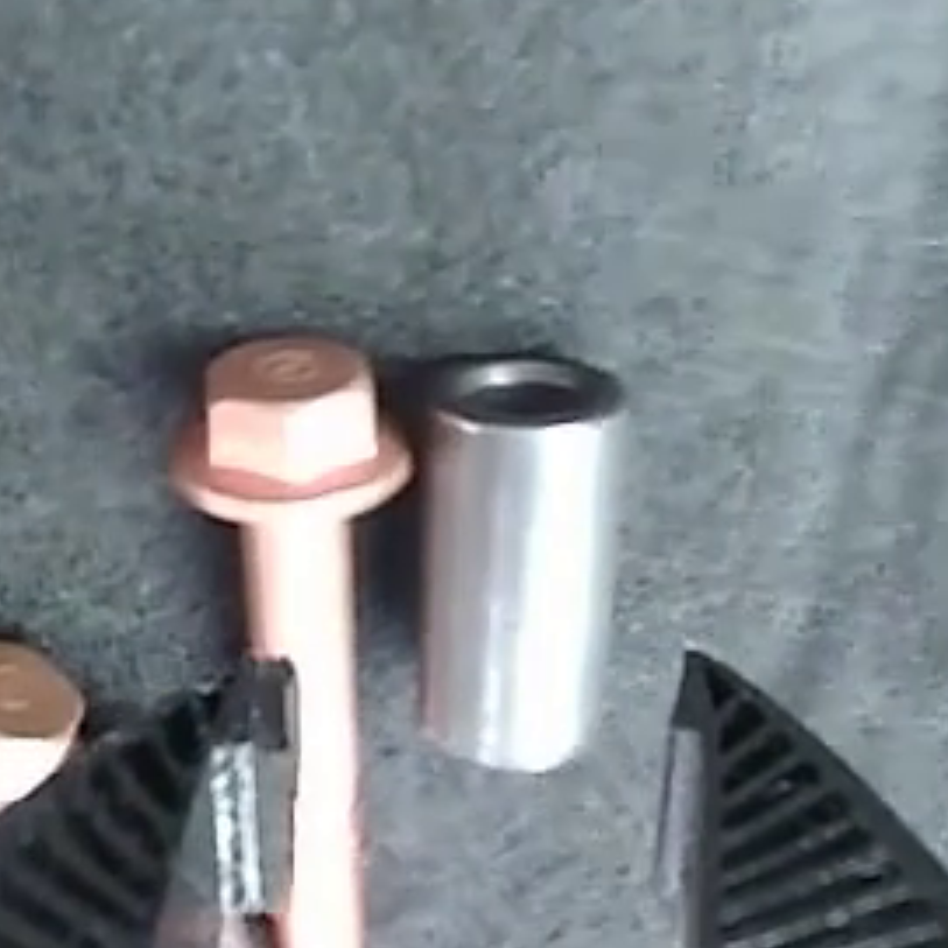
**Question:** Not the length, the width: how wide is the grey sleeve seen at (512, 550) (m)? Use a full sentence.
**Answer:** The true width of the grey sleeve seen at (512, 550) is 0.017 metres.

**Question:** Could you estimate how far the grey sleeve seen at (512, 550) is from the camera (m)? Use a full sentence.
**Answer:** From where the picture was taken, the grey sleeve seen at (512, 550) is about 0.138 metres away.

